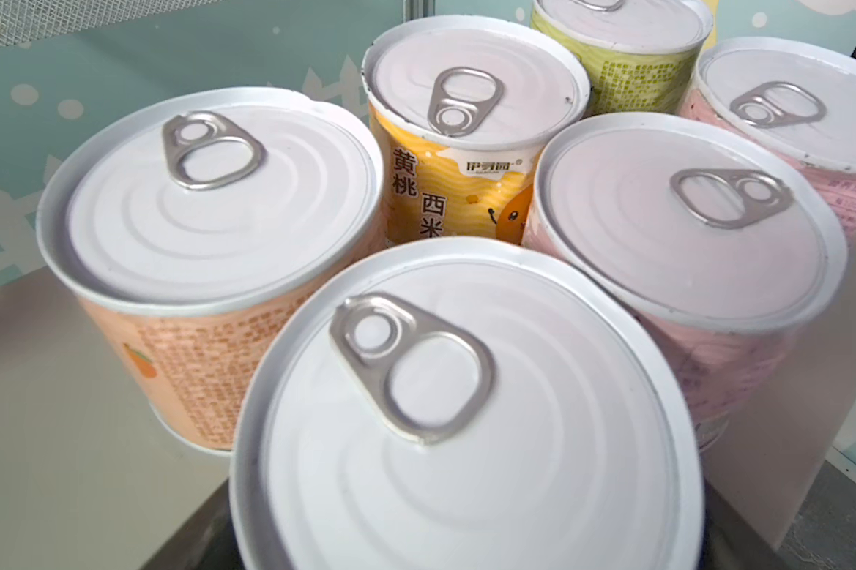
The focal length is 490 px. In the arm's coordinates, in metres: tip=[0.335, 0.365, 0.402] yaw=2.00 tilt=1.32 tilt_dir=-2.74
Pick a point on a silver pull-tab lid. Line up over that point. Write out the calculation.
Silver pull-tab lid: at (372, 356)
Where the gripper would land: (460, 493)
Gap right in the picture ≈ -0.018 m
Gap up in the picture ≈ 0.015 m
Picture right, in the arm's axes = (cos(yaw), sin(yaw)) = (cos(2.00), sin(2.00)) = (-0.416, 0.909)
Picture up, in the arm's axes = (-sin(yaw), cos(yaw)) = (-0.909, -0.416)
Move = gap right * picture right + gap up * picture up = -0.018 * (-0.416, 0.909) + 0.015 * (-0.909, -0.416) = (-0.006, -0.023) m
Goal = tip + move = (0.335, 0.365) + (-0.006, -0.023) = (0.329, 0.342) m
Length of the move = sqrt((-0.006)^2 + (-0.023)^2) = 0.024 m
Already lined up (within 0.02 m)? 0.024 >= 0.02, so no
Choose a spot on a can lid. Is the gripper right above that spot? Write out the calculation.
Can lid: at (831, 113)
Where the gripper would land: (460, 493)
Gap right in the picture ≈ 0.120 m
Gap up in the picture ≈ 0.102 m
Picture right, in the arm's axes = (cos(yaw), sin(yaw)) = (cos(2.00), sin(2.00)) = (-0.416, 0.909)
Picture up, in the arm's axes = (-sin(yaw), cos(yaw)) = (-0.909, -0.416)
Move = gap right * picture right + gap up * picture up = 0.120 * (-0.416, 0.909) + 0.102 * (-0.909, -0.416) = (-0.143, 0.067) m
Goal = tip + move = (0.335, 0.365) + (-0.143, 0.067) = (0.192, 0.432) m
Length of the move = sqrt((-0.143)^2 + 0.067^2) = 0.158 m
Lined up (within 0.02 m)? 0.158 >= 0.02, so no
